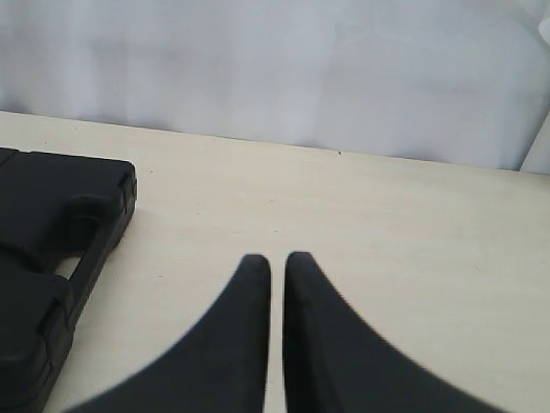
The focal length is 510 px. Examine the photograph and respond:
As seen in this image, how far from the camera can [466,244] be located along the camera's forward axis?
581 mm

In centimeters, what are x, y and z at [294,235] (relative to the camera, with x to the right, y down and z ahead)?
(2.0, 3.0, 54.0)

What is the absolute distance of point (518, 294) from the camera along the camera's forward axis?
51.5 cm

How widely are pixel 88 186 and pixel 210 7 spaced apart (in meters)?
0.317

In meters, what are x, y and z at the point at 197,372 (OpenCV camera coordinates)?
(-0.010, 0.022, 0.070)

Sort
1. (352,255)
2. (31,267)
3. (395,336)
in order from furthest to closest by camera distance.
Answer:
1. (352,255)
2. (395,336)
3. (31,267)

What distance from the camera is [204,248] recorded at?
1.625 feet

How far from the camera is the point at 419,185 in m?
0.693

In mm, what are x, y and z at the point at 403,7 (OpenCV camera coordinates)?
(164, -255, 654)

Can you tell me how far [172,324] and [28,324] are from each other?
0.405 ft

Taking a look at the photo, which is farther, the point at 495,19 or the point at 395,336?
the point at 495,19

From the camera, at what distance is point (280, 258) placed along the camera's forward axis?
50.2cm

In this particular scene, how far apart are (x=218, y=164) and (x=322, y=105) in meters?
0.179

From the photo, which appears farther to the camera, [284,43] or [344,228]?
[284,43]

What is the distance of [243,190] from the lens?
0.607m

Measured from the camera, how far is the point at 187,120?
72.6cm

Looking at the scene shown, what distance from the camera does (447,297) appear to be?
49.2 centimetres

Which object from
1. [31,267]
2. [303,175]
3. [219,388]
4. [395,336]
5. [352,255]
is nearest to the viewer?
[219,388]

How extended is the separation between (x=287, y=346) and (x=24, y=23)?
680 mm

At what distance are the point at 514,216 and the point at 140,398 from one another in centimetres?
67.2

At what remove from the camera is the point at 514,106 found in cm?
73.6

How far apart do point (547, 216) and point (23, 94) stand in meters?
0.709

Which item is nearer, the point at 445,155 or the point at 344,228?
the point at 344,228
